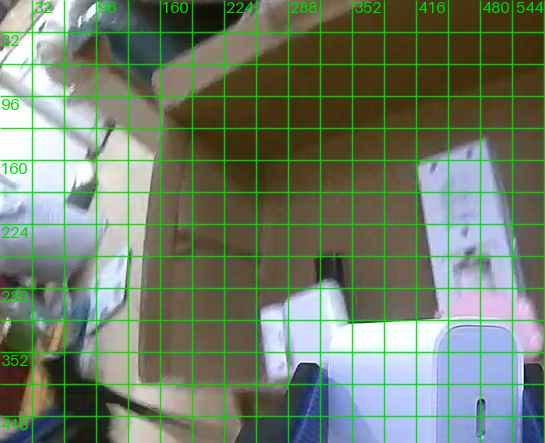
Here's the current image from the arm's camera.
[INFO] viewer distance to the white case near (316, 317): 29.7 cm.
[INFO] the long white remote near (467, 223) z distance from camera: 25.3 cm.
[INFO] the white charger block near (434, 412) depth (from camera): 8.9 cm.
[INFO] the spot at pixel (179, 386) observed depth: 26.9 cm.
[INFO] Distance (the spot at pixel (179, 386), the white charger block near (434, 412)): 20.6 cm.
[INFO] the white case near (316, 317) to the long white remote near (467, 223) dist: 10.6 cm.
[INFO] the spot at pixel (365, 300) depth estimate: 30.9 cm.
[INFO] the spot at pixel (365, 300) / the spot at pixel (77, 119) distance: 291.4 cm.
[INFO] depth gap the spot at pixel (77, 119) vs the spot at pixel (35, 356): 130.0 cm.
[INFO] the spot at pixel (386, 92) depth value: 31.3 cm.
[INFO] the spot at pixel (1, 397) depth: 157.1 cm.
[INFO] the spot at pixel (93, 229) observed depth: 212.3 cm.
